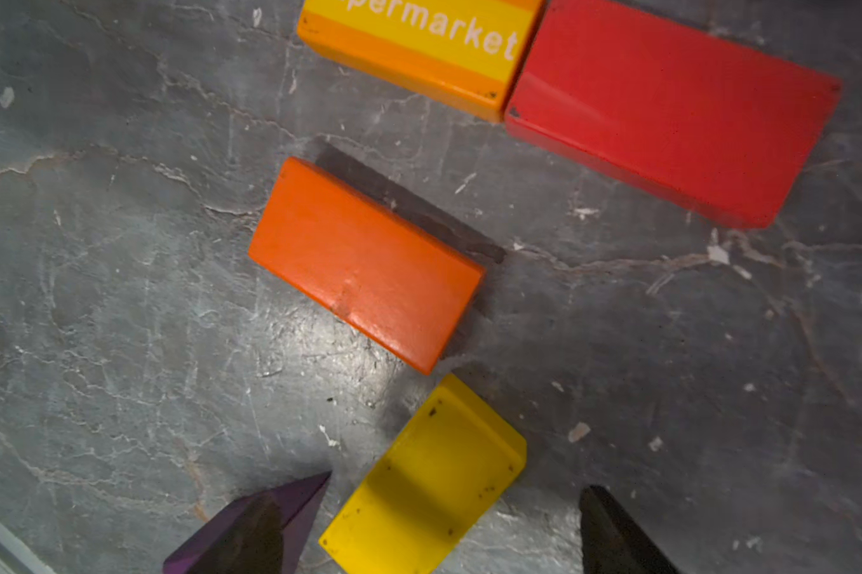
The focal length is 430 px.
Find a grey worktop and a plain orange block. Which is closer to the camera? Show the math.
Grey worktop: at (26, 216), depth ≈ 15.6 cm
Plain orange block: at (364, 263), depth ≈ 11.0 cm
Depths: 11.0 < 15.6
Closer: plain orange block
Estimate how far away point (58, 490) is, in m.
0.165
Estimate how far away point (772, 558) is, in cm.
10.6
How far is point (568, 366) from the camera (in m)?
0.114
